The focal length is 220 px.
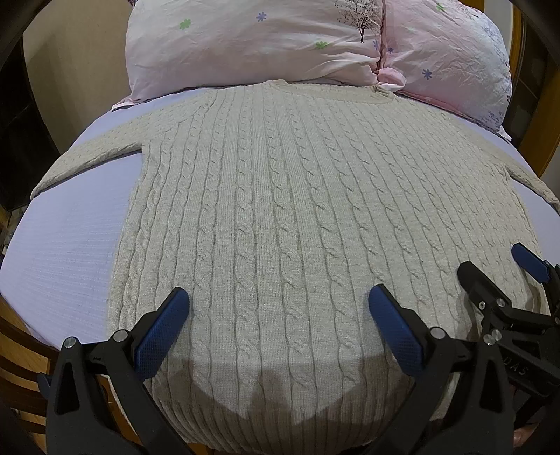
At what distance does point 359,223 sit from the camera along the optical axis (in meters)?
0.140

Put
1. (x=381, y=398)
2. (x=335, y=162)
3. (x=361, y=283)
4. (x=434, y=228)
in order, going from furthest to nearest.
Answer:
(x=335, y=162), (x=434, y=228), (x=361, y=283), (x=381, y=398)

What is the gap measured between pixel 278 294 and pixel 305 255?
29 mm

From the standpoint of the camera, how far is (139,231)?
133 mm

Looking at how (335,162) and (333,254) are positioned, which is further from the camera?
(335,162)

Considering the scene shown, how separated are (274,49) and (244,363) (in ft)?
1.352

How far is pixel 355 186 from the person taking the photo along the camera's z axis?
0.161m

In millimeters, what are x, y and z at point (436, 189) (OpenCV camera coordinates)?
(151, -39, 163)

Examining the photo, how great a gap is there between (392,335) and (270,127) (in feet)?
0.710

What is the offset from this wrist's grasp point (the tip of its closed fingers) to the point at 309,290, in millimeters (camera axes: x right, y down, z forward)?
(18, -2, -17)

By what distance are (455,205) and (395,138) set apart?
107 millimetres

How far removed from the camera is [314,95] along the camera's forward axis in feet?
0.921

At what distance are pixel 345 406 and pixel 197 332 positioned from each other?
0.086 m

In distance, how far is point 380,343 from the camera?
3.73 inches

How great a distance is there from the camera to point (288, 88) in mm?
299

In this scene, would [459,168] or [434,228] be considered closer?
[434,228]

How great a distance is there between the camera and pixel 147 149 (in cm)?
19.1

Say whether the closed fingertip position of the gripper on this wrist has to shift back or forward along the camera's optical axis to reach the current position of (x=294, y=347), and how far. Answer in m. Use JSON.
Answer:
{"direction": "back", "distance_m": 0.034}

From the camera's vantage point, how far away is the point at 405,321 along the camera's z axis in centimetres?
7.1

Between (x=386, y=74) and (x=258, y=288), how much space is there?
0.464 m

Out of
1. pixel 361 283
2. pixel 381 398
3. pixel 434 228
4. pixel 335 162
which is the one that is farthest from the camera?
pixel 335 162

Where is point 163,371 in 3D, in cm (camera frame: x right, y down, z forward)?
(-6.1, 7.5, 8.5)

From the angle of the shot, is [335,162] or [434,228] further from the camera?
[335,162]

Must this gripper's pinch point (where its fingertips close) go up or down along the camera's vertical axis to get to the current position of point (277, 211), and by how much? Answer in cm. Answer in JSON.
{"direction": "up", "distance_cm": 4.7}

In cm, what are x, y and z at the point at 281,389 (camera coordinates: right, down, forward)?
(0.2, 7.7, 8.4)

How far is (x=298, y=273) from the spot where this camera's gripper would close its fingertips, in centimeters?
1.9

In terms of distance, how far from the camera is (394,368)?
0.085 meters
